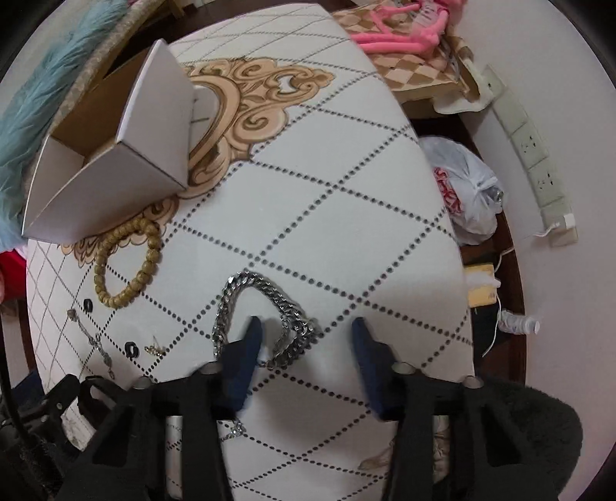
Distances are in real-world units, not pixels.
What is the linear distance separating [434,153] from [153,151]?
1.848 feet

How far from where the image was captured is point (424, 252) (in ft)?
0.418

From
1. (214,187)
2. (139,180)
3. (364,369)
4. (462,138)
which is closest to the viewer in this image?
(364,369)

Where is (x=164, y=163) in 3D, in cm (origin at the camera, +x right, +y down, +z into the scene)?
(-8.8, -6.1, 12.0)

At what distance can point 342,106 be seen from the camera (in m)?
0.145

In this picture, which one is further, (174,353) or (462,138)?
(462,138)

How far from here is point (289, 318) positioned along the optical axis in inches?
5.14

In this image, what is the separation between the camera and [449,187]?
378mm

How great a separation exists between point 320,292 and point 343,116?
4.77 inches

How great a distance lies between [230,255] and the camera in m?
0.139

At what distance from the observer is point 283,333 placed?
0.131m

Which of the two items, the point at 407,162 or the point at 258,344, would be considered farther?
the point at 407,162

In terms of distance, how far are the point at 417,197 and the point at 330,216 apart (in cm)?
5.7

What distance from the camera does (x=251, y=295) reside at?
5.32 inches

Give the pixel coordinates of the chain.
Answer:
(266, 320)

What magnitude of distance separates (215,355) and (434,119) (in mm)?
759

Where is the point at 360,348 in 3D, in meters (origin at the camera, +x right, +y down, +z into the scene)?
(0.024, 0.038, 0.098)

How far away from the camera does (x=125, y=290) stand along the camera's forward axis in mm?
137
